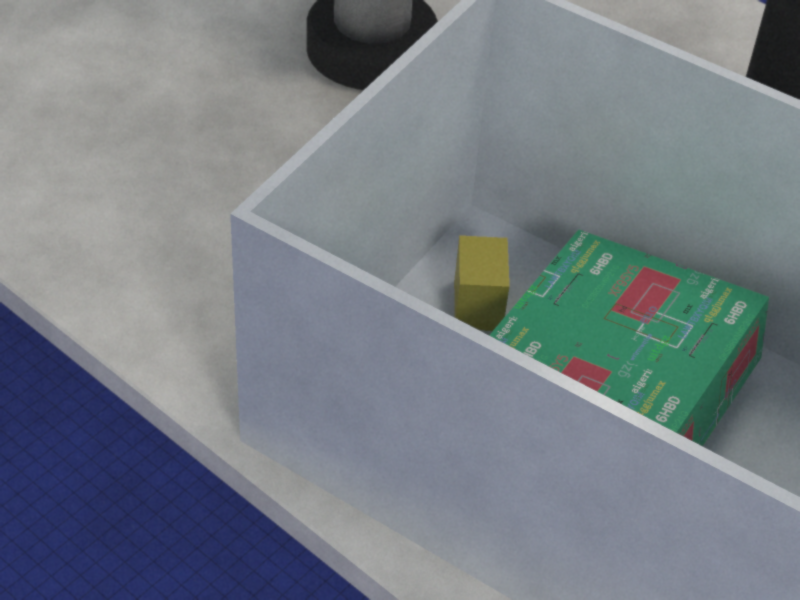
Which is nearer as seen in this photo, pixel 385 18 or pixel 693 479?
pixel 693 479

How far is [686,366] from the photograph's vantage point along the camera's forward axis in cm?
102.3

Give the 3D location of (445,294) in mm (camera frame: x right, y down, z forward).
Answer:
(34, -4, 1161)

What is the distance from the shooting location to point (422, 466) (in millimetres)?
952

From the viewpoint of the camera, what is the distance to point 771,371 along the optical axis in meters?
1.126

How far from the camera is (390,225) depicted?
3.610 feet

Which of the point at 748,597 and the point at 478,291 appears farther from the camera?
the point at 478,291

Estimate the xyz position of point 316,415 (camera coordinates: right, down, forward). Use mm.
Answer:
(-53, 74, 986)

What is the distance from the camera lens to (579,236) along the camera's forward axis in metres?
1.125

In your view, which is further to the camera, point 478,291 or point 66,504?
point 66,504

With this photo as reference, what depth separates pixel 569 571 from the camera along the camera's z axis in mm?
931

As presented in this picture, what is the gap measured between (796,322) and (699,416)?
141mm

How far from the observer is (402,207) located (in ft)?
3.624

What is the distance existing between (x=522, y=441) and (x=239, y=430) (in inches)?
10.44

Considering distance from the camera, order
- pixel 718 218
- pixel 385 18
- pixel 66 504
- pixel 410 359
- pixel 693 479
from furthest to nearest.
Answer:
pixel 66 504, pixel 385 18, pixel 718 218, pixel 410 359, pixel 693 479

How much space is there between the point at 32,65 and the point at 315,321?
526 mm

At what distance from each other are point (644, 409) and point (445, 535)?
0.500ft

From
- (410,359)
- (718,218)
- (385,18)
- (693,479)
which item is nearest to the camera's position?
(693,479)

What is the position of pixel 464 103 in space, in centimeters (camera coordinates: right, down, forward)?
(4.7, -14.3, 111.7)

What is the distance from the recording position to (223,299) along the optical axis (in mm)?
1151

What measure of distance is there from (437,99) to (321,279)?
23.2cm

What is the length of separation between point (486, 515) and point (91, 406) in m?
1.034

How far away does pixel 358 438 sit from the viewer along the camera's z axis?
97.4 centimetres
